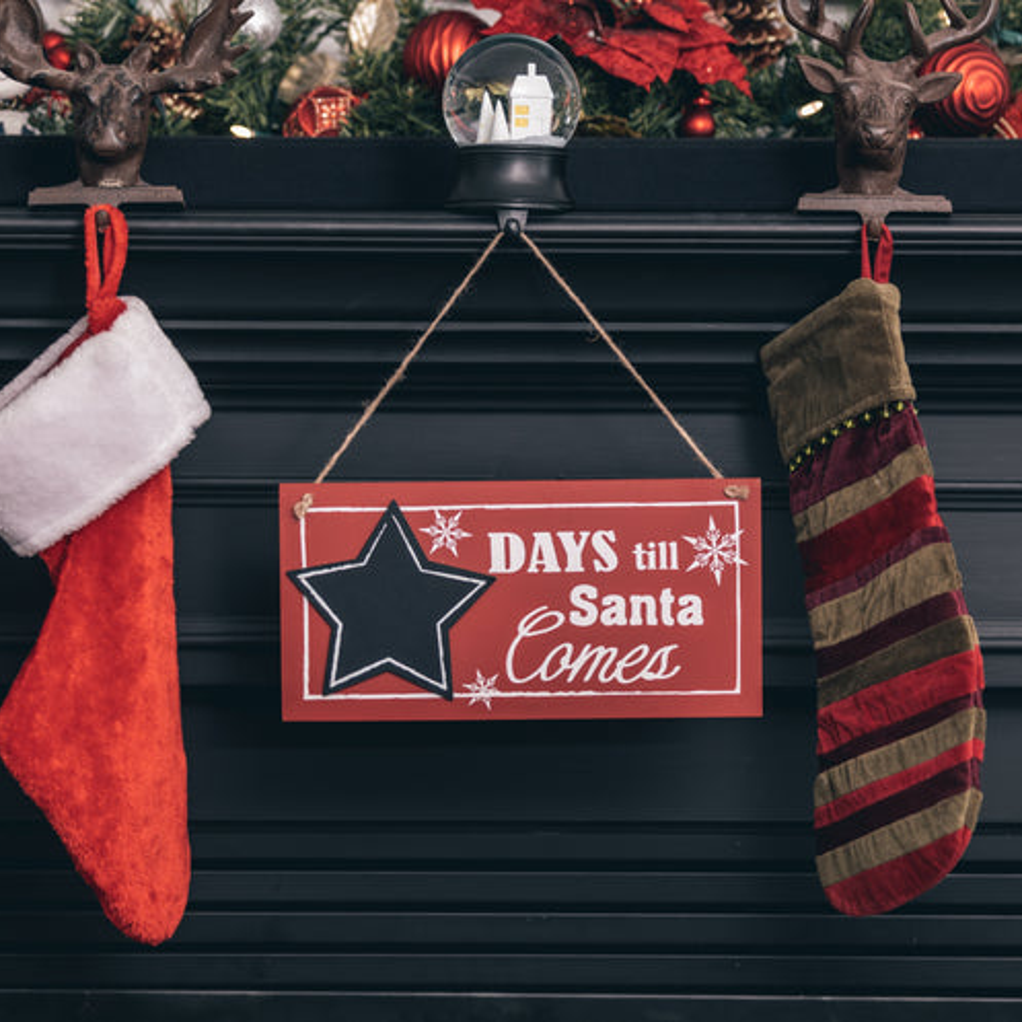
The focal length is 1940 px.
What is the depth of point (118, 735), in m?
1.232
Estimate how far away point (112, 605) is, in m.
1.240
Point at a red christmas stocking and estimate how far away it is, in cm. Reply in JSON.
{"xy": [107, 591], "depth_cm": 124.0}
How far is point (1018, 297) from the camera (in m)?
1.276
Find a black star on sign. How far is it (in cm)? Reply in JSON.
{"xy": [389, 609], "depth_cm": 123.5}
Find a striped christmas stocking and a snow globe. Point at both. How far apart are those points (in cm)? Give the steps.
Striped christmas stocking: pixel (879, 605), depth ≈ 123.1 cm
Snow globe: pixel (511, 126), depth ≈ 125.6 cm
Difference across the image ≈ 38.8 cm
Depth difference = 125.6 - 123.1 = 2.5 cm
Distance = √(difference across the image² + depth difference²) = √(38.8² + 2.5²) = 38.9 cm
